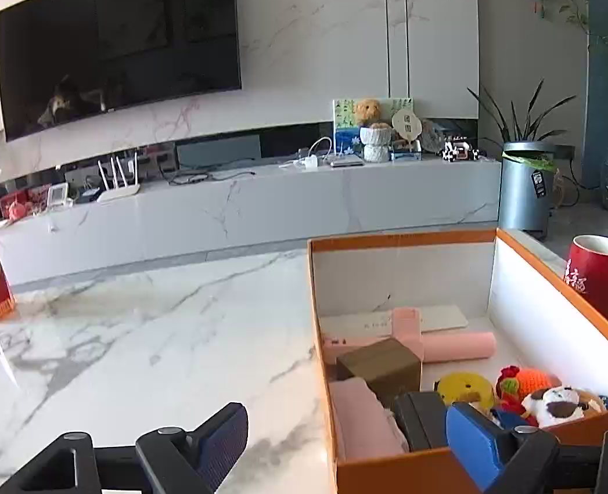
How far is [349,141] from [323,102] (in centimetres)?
22.2

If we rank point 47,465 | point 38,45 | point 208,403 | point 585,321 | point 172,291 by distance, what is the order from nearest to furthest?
point 47,465
point 585,321
point 208,403
point 172,291
point 38,45

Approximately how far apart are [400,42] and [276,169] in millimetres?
832

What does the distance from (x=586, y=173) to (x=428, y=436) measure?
8.333ft

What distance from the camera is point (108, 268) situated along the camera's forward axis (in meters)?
1.816

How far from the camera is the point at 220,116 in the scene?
1.881 m

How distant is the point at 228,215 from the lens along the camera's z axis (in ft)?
5.976

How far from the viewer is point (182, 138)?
1912mm

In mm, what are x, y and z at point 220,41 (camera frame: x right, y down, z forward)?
(-364, -876, 1672)

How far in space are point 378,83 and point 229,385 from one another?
1.773 metres

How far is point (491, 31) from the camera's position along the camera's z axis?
6.017 ft

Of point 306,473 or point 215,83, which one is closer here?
point 306,473

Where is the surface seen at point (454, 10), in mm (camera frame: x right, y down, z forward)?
(682, -1168, 1779)

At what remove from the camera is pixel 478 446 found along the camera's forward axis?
0.094m

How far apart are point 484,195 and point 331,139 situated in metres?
0.761

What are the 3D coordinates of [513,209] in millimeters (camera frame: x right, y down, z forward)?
(891, -181, 1714)

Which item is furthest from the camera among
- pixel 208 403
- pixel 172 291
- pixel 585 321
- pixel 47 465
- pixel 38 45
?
pixel 38 45

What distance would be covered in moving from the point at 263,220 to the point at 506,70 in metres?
1.429

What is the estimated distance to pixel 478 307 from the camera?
1.511 ft

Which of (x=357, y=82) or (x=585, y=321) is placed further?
(x=357, y=82)

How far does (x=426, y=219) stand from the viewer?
190.5 cm

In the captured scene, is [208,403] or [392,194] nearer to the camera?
[208,403]

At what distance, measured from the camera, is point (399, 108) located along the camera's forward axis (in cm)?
192.5
